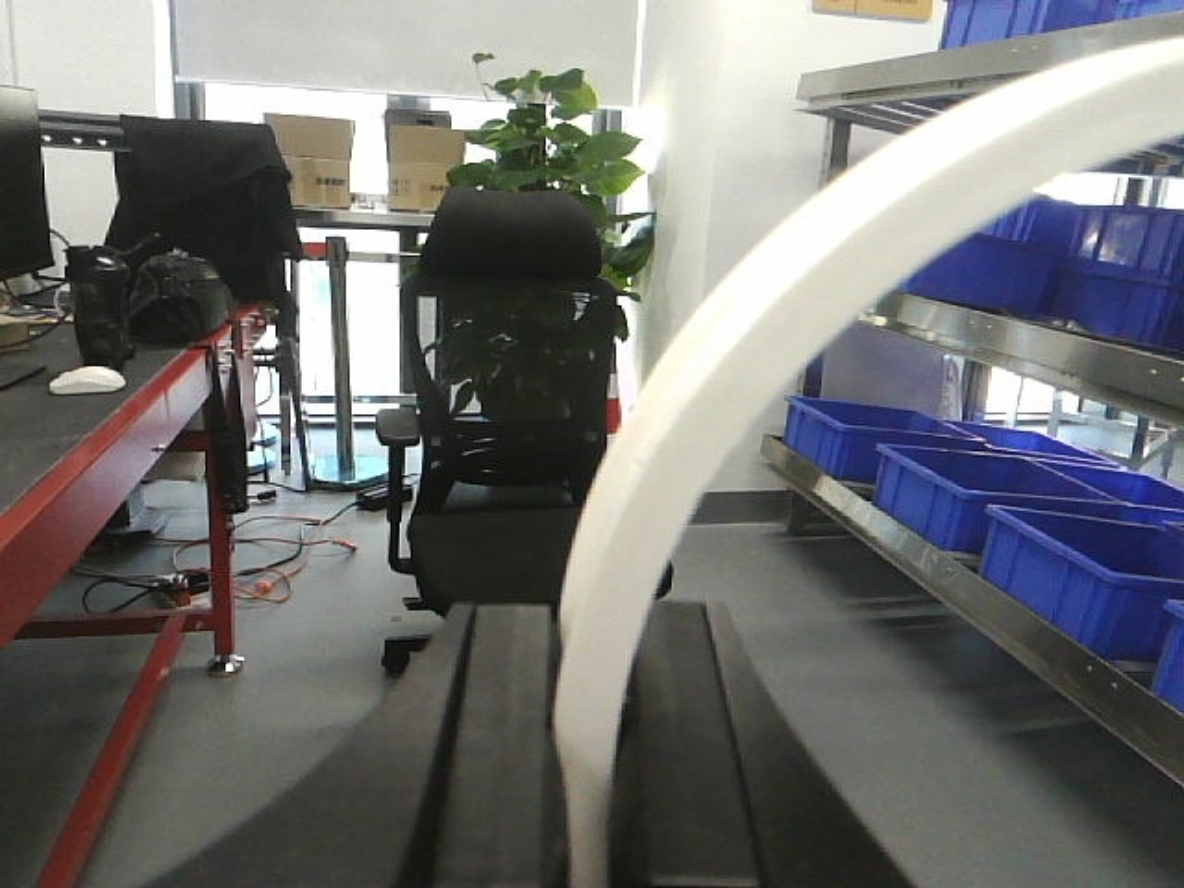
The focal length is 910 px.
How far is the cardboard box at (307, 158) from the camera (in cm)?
277.1
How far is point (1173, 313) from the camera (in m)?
1.90
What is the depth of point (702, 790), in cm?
7.3
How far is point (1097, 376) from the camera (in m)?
1.55
